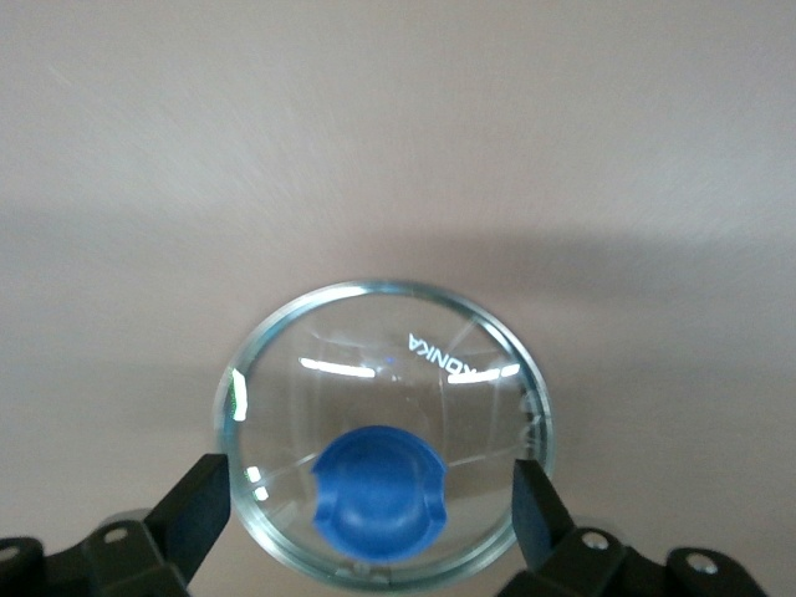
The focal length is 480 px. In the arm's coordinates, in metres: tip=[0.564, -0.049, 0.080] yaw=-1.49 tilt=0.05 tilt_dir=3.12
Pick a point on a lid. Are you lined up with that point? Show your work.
Lid: at (379, 407)
Where the gripper would land: (376, 448)
Gap right in the picture ≈ -0.001 m
Gap up in the picture ≈ -0.003 m
Picture right, in the arm's axes = (cos(yaw), sin(yaw)) = (cos(-1.49), sin(-1.49)) = (0.081, -0.997)
Picture up, in the arm's axes = (-sin(yaw), cos(yaw)) = (0.997, 0.081)
Move = gap right × picture right + gap up × picture up = -0.001 × (0.081, -0.997) + (-0.003) × (0.997, 0.081) = (-0.003, 0.001) m
Goal = tip + move = (0.564, -0.049) + (-0.003, 0.001) = (0.561, -0.048) m
Length of the move = √((-0.003)² + 0.001²) = 0.003 m
Lined up (within 0.02 m)? 0.003 < 0.02, so yes
